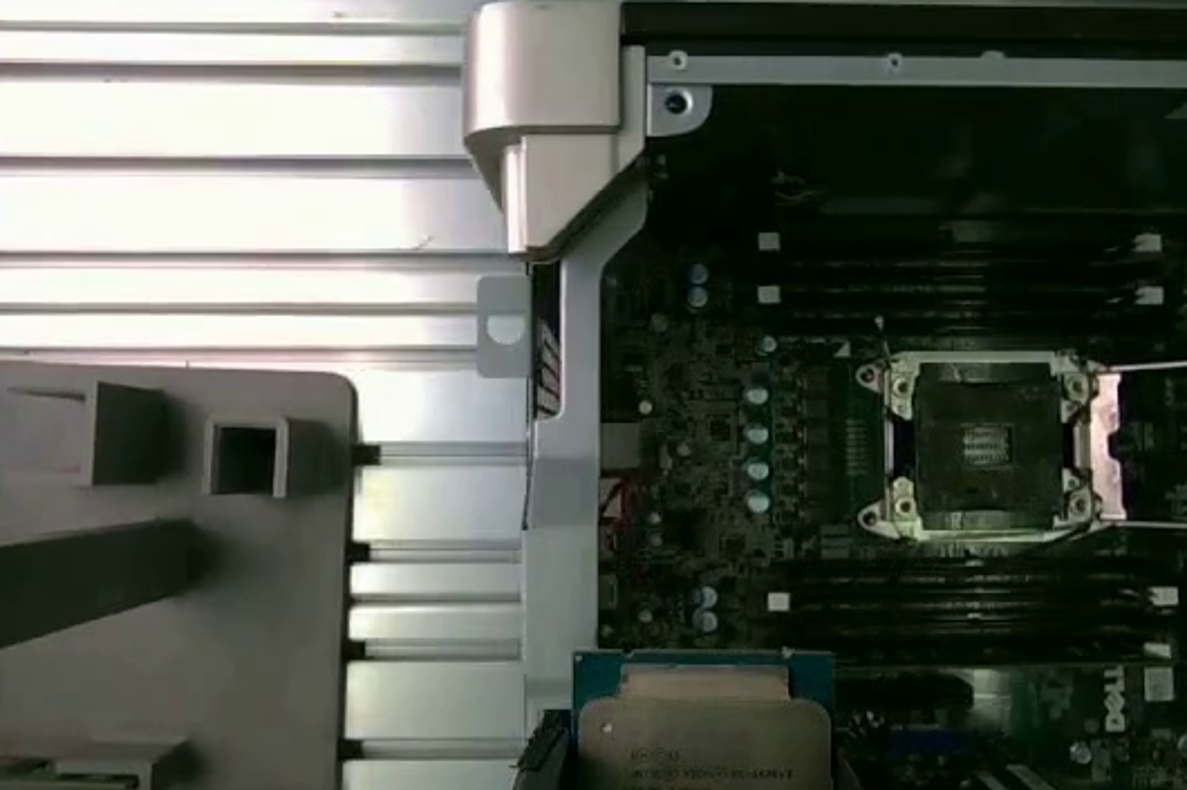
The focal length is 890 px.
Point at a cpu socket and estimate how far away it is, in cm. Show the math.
Location: (988, 428)
Opposite edges: (888, 446), (1087, 446)
Span in pixels = 1087 - 888 = 199 px
True span ~ 7.8 cm
Depth = focal length * true span / span in pixels = 890 * 7.8 / 199 = 34.9 cm
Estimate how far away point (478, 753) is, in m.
0.36
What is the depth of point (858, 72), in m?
0.20
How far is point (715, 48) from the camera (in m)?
0.20
